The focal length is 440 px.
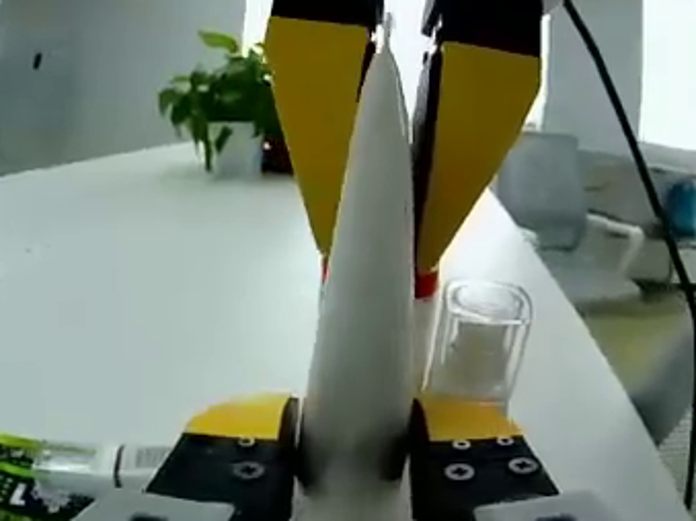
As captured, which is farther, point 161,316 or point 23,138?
point 23,138

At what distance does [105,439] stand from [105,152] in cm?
295.1

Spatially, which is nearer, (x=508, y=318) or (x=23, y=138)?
(x=508, y=318)

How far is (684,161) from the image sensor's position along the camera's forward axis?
2103 mm

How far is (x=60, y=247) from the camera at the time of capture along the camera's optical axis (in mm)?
462

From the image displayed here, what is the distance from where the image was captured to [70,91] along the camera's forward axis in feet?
8.085

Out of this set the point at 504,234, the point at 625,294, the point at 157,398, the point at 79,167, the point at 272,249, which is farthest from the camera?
the point at 625,294

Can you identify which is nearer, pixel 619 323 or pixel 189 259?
pixel 189 259

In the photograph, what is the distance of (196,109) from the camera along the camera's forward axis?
918 millimetres

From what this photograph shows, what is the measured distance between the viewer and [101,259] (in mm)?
440

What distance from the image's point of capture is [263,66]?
936 mm

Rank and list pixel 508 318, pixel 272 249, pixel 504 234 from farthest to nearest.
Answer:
1. pixel 504 234
2. pixel 272 249
3. pixel 508 318

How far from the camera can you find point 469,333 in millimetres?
120

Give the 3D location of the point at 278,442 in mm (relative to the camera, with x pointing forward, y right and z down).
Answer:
(87, -15, 39)

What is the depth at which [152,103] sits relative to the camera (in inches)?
96.81

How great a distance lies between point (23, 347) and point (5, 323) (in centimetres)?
5.0

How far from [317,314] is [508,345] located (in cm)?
26.6

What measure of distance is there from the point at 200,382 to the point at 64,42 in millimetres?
3274

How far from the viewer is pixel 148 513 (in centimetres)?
5.7

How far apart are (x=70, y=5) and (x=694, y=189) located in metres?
4.360

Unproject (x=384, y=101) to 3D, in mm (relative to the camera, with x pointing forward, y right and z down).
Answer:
(69, 6, -26)

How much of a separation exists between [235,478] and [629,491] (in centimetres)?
21.8

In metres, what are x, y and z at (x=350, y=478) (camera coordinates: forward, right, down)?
(0.088, 0.000, 0.049)
